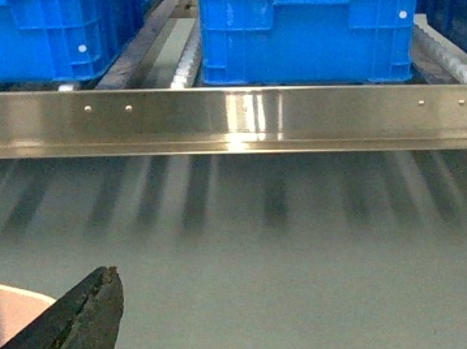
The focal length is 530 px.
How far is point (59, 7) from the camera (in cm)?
75.5
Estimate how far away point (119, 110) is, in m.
0.734
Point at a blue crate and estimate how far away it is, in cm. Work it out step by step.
Pixel: (318, 11)
Edges: (200, 14), (412, 10)
Size in the image = sqrt((412 - 200)^2 + (14 - 10)^2) = 212 px
Actual size ≈ 29.9 cm
Depth = focal length * actual size / size in the image = 530 * 29.9 / 212 = 74.8 cm
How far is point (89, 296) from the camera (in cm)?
8.7
